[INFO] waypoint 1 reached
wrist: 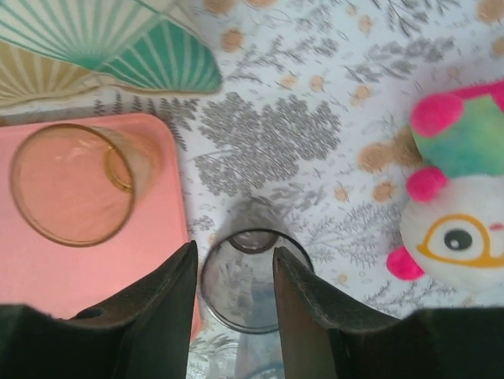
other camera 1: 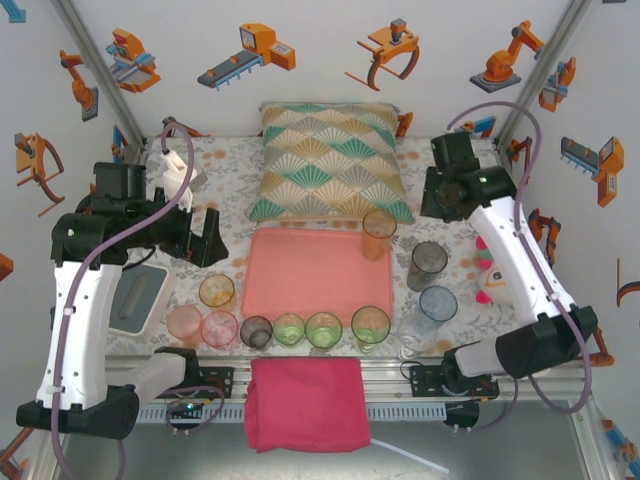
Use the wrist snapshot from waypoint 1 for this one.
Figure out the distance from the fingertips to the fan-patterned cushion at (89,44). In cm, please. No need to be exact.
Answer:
Close to 19 centimetres.
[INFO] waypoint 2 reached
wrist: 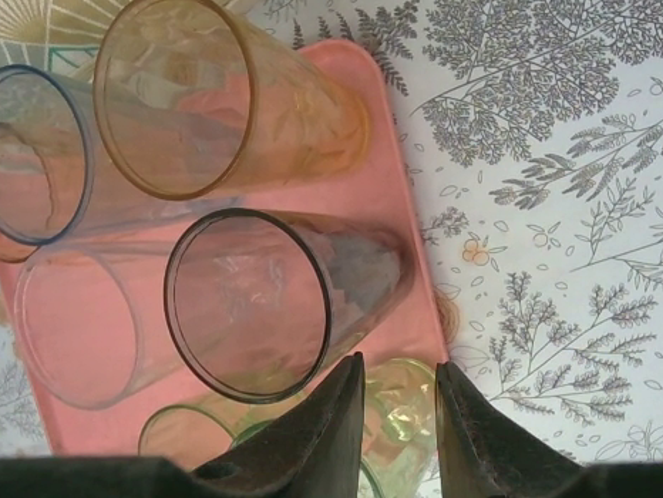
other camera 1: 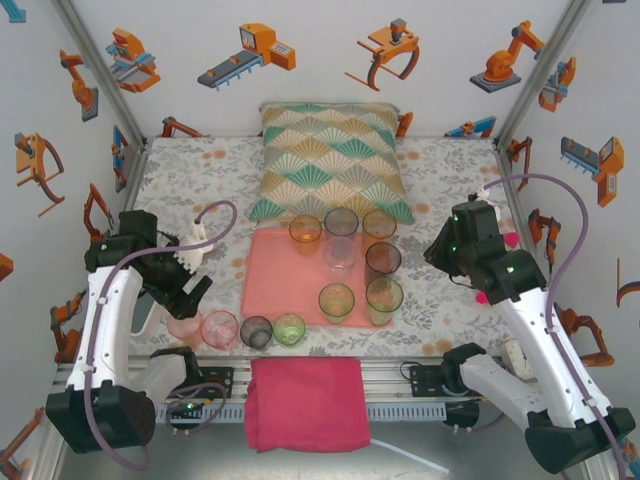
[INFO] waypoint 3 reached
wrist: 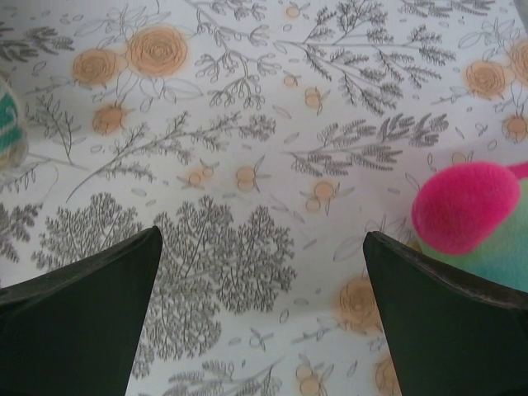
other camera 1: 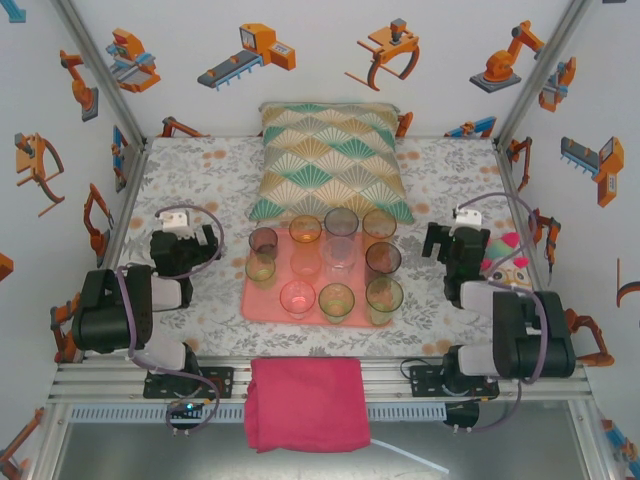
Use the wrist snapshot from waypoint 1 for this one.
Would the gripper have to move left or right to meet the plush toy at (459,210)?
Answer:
The plush toy at (459,210)? right.
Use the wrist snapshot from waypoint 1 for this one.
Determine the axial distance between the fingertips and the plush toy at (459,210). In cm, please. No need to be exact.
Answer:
Around 11 centimetres forward.
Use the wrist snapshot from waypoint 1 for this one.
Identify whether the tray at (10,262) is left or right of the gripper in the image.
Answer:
Left, no doubt.
